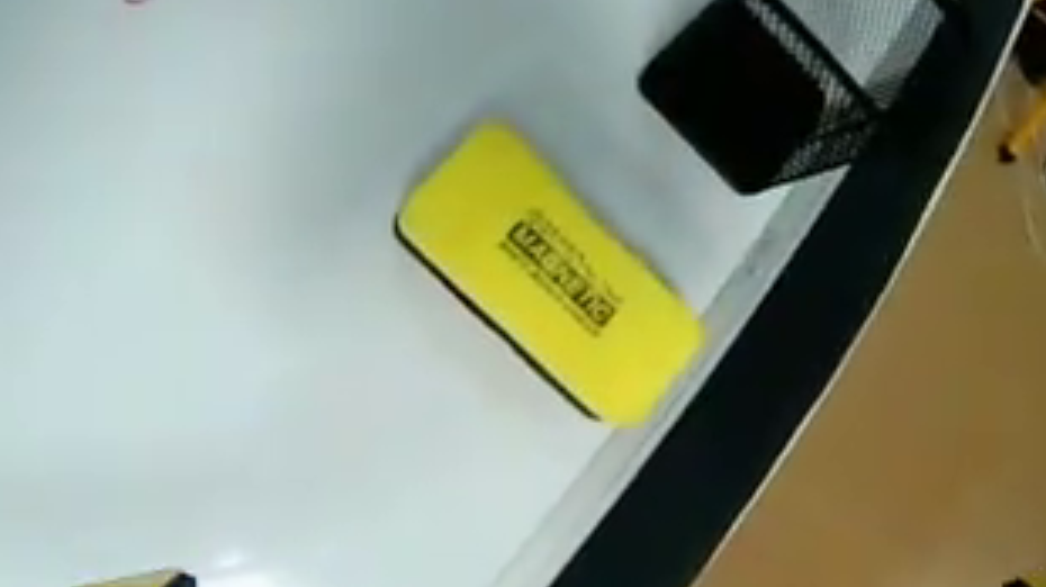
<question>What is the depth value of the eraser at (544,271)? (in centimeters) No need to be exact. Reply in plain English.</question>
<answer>The depth of the eraser at (544,271) is 24 centimeters.</answer>
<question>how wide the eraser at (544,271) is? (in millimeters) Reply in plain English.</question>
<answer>The eraser at (544,271) has a width of 51 millimeters.</answer>
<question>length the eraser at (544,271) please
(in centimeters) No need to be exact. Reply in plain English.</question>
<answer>End to end, the eraser at (544,271) spans about 11 centimeters.</answer>
